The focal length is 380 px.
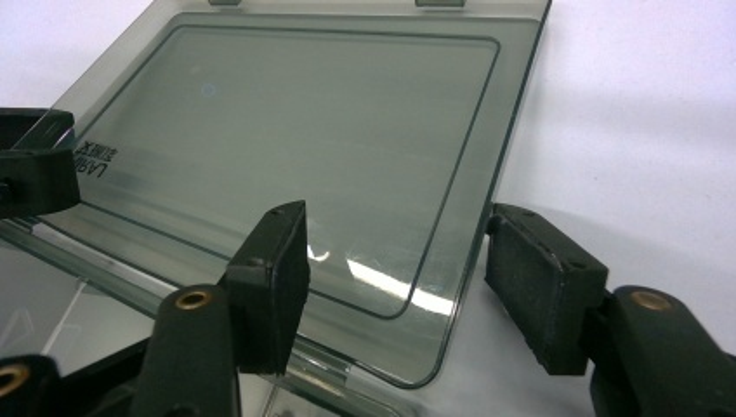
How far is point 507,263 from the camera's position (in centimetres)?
8.4

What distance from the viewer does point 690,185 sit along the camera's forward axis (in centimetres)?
10.5

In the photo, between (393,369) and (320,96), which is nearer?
(393,369)

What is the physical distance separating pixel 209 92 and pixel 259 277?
0.458ft

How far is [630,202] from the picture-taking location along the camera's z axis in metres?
0.109

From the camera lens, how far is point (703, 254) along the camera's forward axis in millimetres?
99

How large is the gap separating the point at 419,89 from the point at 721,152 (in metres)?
0.092

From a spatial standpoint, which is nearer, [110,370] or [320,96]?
[110,370]

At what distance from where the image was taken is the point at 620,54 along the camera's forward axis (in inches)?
4.88

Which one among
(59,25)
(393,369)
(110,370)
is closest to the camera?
(110,370)

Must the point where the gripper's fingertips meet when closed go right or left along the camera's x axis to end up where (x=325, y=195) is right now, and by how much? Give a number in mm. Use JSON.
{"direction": "left", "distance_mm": 23}

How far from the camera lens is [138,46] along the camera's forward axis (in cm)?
20.7

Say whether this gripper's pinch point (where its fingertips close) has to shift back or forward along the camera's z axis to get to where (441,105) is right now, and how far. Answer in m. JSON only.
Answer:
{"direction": "forward", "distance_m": 0.023}

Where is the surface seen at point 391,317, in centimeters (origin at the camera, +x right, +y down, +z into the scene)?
(0.7, 3.3, 11.2)

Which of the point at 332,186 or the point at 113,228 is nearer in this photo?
the point at 332,186

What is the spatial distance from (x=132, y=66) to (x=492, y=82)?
186 mm

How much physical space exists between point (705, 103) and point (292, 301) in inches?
5.13

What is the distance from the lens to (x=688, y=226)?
0.102 meters

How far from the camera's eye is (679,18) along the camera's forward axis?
121 millimetres

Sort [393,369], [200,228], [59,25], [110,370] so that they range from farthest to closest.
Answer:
1. [59,25]
2. [200,228]
3. [393,369]
4. [110,370]

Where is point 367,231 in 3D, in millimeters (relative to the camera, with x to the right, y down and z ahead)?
(0, 7, 115)

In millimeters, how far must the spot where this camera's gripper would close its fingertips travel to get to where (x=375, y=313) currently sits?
26

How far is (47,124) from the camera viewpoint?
0.178 m

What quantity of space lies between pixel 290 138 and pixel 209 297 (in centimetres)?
9.2

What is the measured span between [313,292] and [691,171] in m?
0.113

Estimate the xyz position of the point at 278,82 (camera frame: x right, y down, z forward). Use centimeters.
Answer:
(-3.9, -5.5, 16.5)

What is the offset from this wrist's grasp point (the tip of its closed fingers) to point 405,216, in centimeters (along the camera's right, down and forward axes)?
(0.2, -0.4, 0.1)
